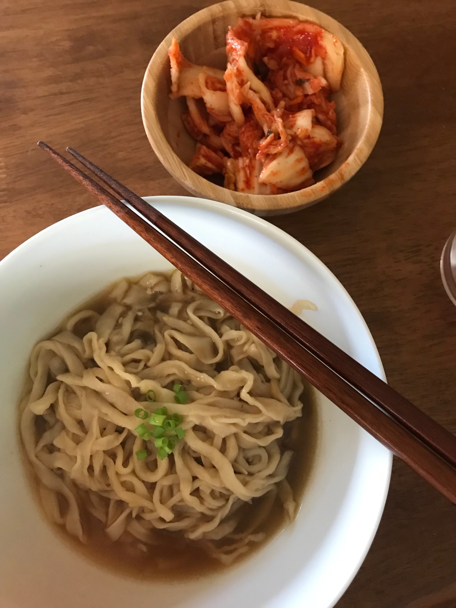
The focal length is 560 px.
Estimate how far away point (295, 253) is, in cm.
21.6
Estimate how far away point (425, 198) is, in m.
0.278
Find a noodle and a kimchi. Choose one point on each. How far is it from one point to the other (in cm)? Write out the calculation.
Noodle: pixel (107, 421), depth ≈ 25.1 cm
Kimchi: pixel (263, 105), depth ≈ 26.1 cm
Difference in the image plane ≈ 16.2 cm
Depth difference = 26.1 - 25.1 = 1.0 cm
Distance = sqrt(difference in the image plane^2 + depth difference^2) = sqrt(16.2^2 + 1.0^2) = 16.2 cm
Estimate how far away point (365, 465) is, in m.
0.206
